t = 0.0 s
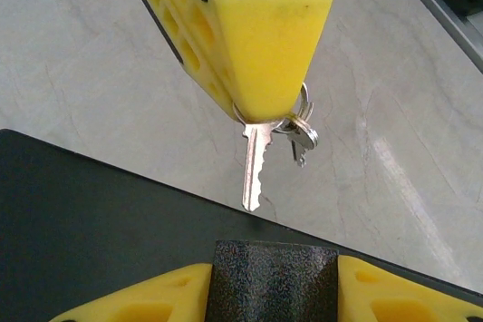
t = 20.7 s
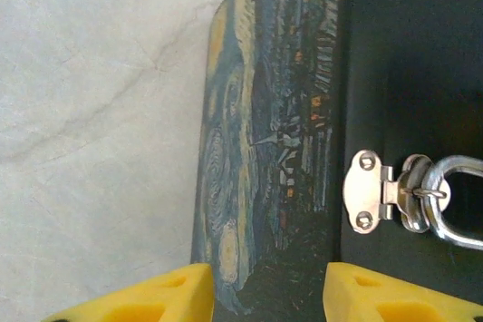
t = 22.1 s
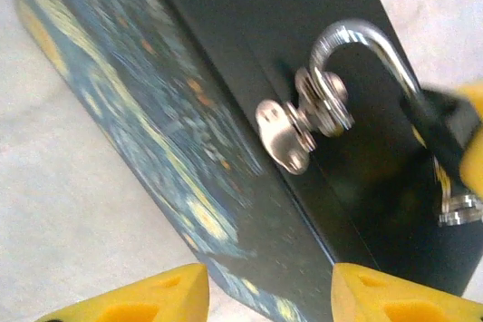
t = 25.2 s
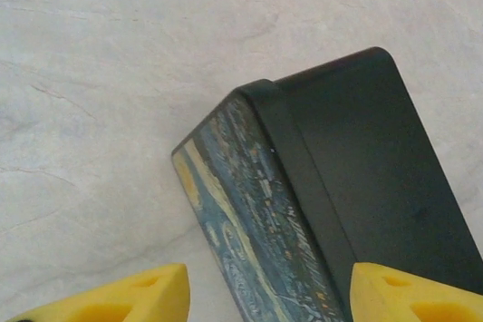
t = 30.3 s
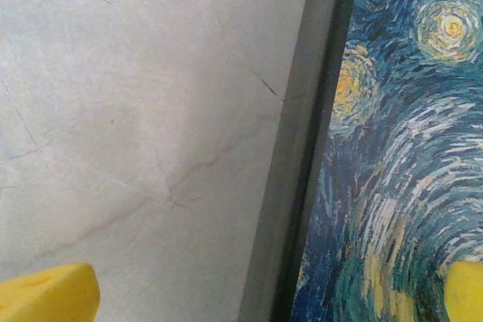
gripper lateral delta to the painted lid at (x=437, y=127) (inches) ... right by 2
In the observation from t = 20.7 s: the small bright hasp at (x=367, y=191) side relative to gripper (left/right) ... right
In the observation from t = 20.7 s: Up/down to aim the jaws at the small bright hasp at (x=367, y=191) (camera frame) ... up
